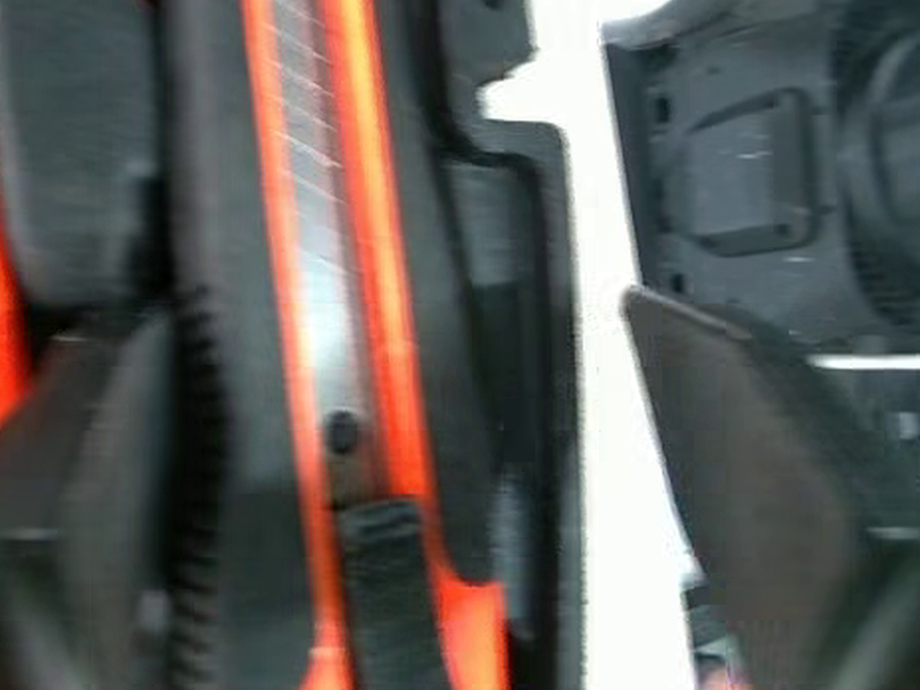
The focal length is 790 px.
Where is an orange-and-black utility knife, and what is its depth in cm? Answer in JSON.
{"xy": [342, 593], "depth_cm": 8.8}
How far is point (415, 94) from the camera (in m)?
0.105
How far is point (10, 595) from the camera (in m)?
0.060
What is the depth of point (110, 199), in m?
0.093
